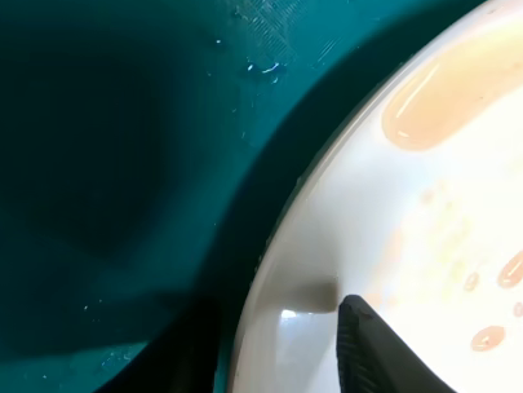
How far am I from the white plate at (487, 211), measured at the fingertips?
5.7 cm
